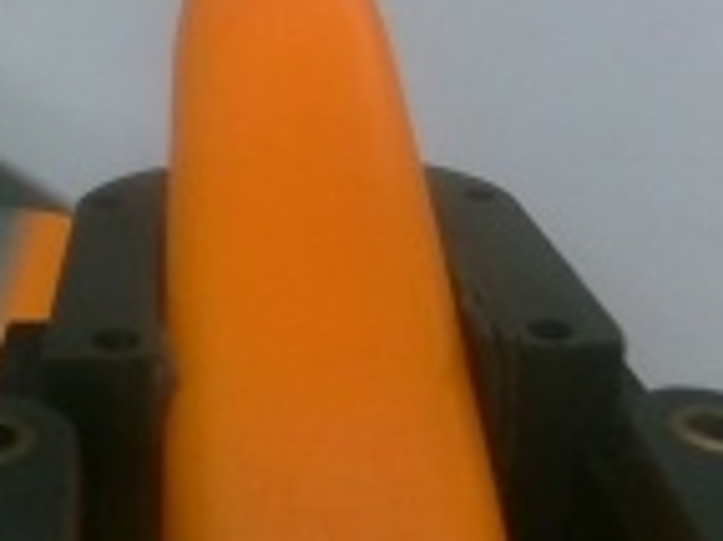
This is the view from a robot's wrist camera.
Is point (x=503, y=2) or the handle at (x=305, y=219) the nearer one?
The handle at (x=305, y=219)

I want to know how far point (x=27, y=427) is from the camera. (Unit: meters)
0.071m

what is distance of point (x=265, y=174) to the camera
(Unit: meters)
0.096m

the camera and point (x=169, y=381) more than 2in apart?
Yes

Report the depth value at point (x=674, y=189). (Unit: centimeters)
20.1cm

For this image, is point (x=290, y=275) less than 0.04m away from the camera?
No

